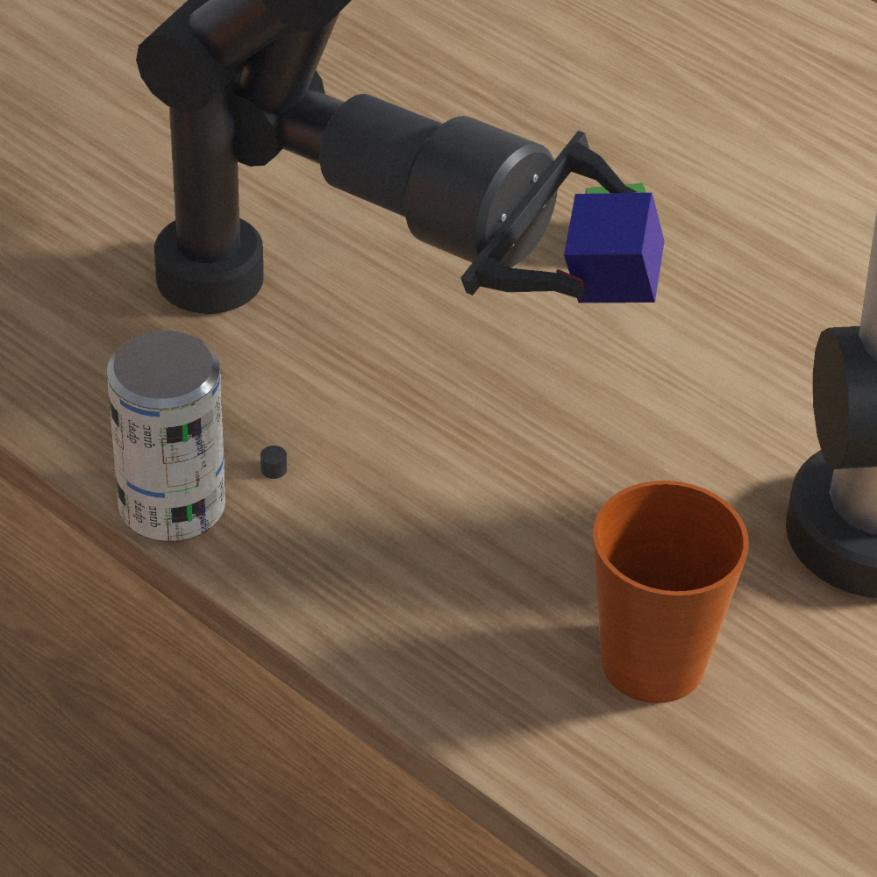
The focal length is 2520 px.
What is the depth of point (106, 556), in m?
2.656
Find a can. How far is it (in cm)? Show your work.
Location: (167, 435)
Edges: (161, 330), (173, 541)
Span in pixels = √((173 − 161)² + (541 − 330)²) = 211 px
Actual span ≈ 13.3 cm
Depth = focal length × actual span / span in pixels = 2520 × 13.3 / 211 = 158.8 cm
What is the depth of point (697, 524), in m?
1.446
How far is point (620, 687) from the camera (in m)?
1.463
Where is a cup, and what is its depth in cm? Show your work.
Location: (670, 556)
Edges: (616, 687), (690, 484)
Span in pixels = √((690 − 616)² + (687 − 484)²) = 216 px
Actual span ≈ 12.8 cm
Depth = focal length × actual span / span in pixels = 2520 × 12.8 / 216 = 149.3 cm
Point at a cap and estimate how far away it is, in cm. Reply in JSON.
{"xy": [274, 462], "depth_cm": 157.1}
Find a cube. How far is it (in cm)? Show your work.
Location: (615, 246)
Edges: (613, 193), (614, 302)
Span in pixels = √((614 − 613)² + (302 − 193)²) = 109 px
Actual span ≈ 6.5 cm
Depth = focal length × actual span / span in pixels = 2520 × 6.5 / 109 = 150.3 cm
